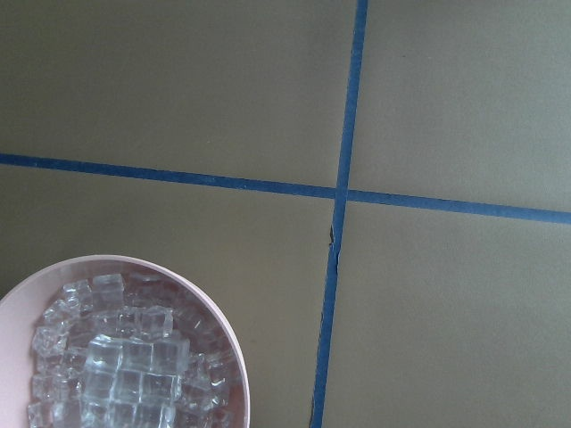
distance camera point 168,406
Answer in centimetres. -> 31.4 centimetres.
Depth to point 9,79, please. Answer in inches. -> 15.7 inches.
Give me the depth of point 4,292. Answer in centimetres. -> 38.7 centimetres.
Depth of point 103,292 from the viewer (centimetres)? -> 32.8 centimetres.
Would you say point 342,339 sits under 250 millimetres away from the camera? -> No.
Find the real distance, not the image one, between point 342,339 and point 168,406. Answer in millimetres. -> 153 millimetres.
